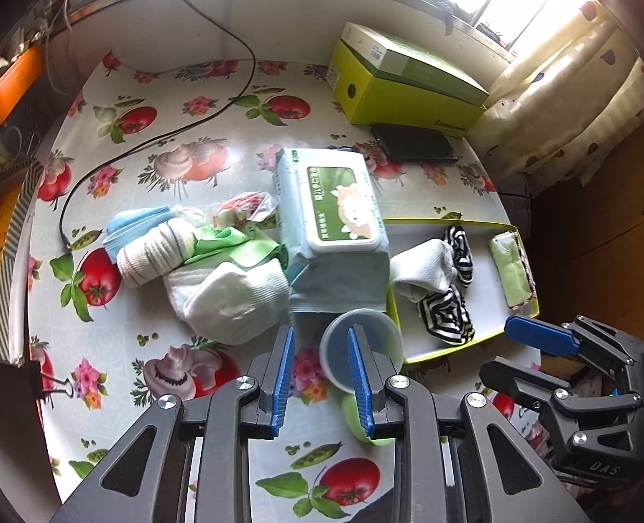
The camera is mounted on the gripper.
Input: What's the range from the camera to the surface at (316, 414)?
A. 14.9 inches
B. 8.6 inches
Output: B
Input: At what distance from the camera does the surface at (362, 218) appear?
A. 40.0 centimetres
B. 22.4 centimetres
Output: B
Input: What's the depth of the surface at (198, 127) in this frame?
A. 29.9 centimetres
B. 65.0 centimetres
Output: A
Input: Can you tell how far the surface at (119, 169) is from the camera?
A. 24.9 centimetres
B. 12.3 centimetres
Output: A
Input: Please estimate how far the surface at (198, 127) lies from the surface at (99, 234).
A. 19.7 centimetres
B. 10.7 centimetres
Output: A
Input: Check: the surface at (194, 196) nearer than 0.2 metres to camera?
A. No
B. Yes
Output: A
